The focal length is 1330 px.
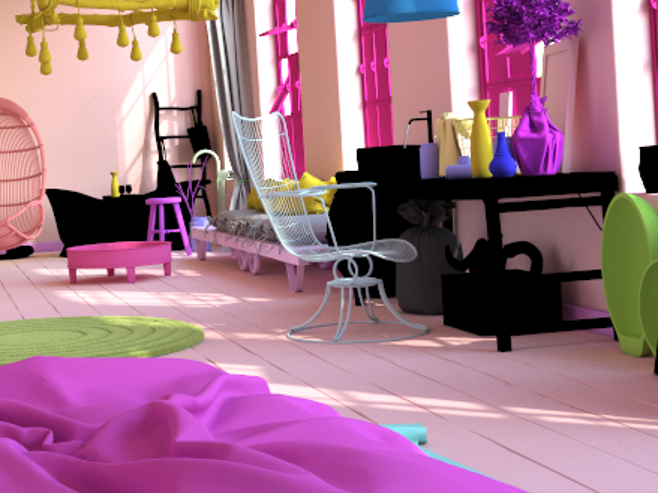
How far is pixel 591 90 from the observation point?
6.82 m

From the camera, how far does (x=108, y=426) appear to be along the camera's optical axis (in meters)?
2.88

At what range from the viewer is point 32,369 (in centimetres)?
346

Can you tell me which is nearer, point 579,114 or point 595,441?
point 595,441

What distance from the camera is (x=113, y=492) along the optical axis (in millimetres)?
2569

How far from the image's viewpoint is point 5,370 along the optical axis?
3451 millimetres

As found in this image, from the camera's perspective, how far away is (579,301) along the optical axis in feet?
23.4

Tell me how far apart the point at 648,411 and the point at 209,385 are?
7.51 feet

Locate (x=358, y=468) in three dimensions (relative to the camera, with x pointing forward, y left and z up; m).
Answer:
(2.62, -0.05, -0.43)

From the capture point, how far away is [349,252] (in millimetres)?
7413

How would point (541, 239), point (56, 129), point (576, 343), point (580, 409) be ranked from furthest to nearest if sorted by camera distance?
point (56, 129) → point (541, 239) → point (576, 343) → point (580, 409)

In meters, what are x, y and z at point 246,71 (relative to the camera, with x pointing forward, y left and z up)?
(13.50, 0.84, 1.79)

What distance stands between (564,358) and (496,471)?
2.07 metres

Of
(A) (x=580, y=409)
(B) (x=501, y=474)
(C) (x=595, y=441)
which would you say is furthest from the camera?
(A) (x=580, y=409)

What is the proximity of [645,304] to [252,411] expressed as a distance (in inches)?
123

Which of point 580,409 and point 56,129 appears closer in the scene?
point 580,409

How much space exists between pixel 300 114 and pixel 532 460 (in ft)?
28.1

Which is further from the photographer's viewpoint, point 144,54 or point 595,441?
point 144,54

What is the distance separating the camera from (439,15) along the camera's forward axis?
24.7 feet

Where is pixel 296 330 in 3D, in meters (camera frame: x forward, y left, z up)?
(7.45, 0.19, -0.46)

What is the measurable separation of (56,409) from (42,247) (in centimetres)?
1188

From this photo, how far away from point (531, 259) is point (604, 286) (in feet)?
3.09

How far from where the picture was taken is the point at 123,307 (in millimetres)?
8969
